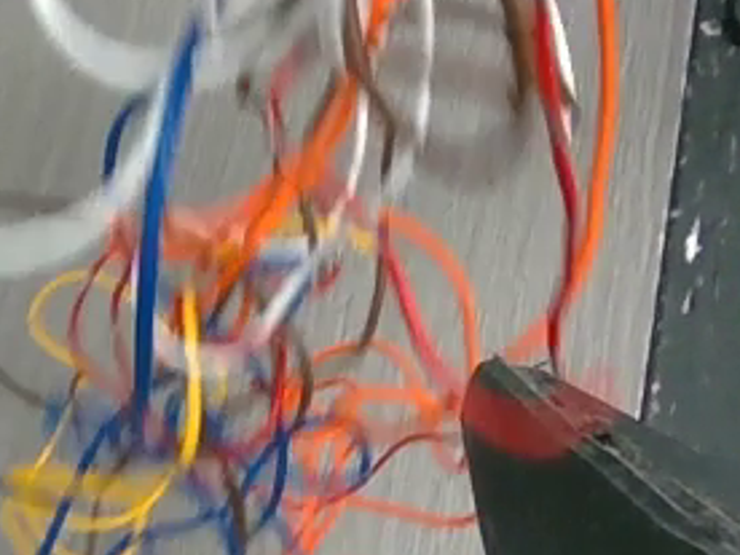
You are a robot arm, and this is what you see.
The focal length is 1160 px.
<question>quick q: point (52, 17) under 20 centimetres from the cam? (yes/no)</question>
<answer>no</answer>
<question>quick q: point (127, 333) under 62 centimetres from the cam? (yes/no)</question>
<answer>yes</answer>
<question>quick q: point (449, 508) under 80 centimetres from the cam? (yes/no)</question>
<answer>yes</answer>
